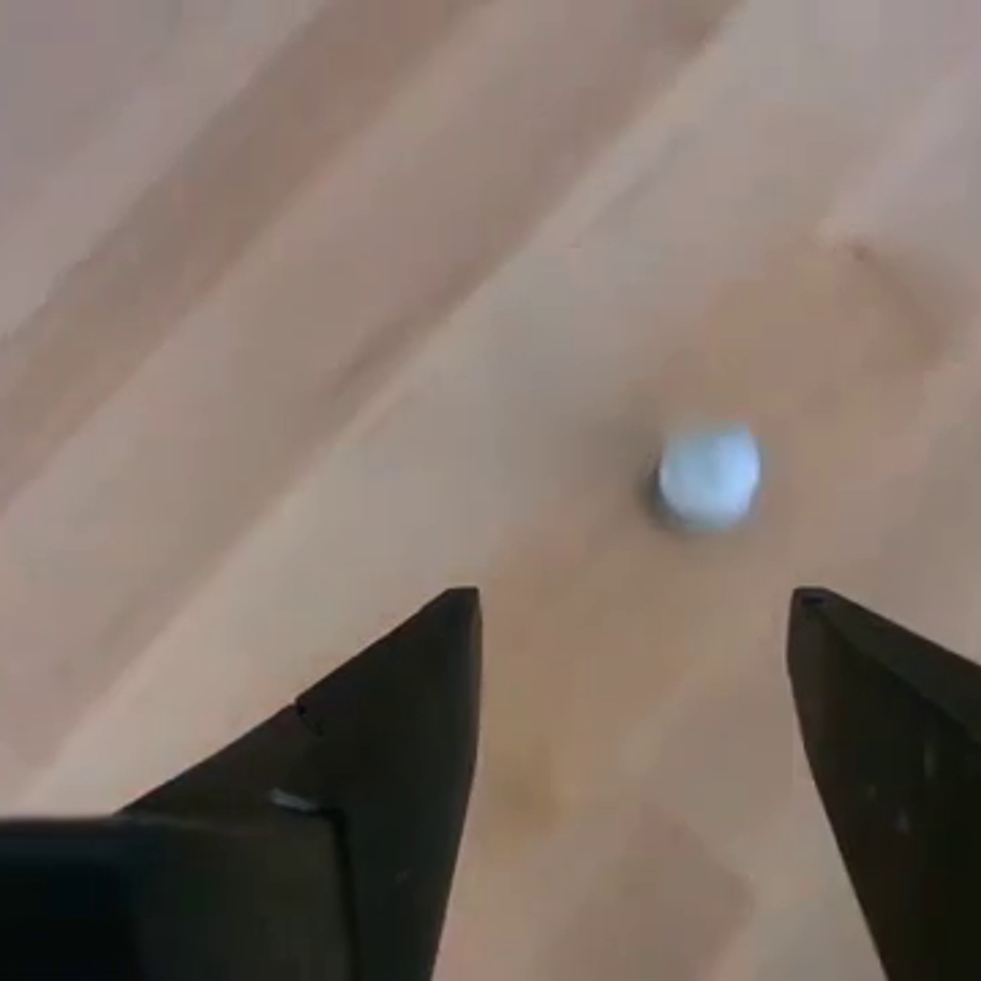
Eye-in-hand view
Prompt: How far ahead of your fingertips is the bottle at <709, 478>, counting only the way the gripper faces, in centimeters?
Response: 5.3 cm

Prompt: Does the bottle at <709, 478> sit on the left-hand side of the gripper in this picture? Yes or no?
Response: no

